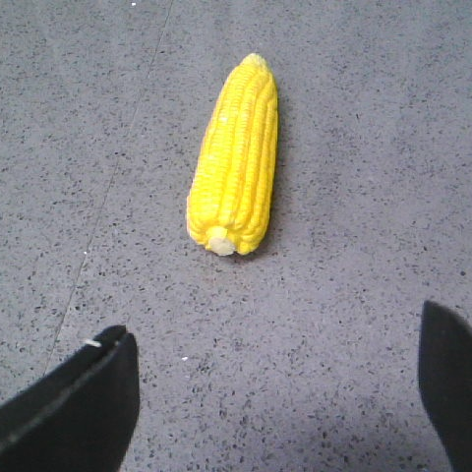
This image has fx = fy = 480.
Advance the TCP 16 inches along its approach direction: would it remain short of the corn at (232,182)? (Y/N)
N.

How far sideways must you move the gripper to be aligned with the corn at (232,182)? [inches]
1.1 inches to the left.

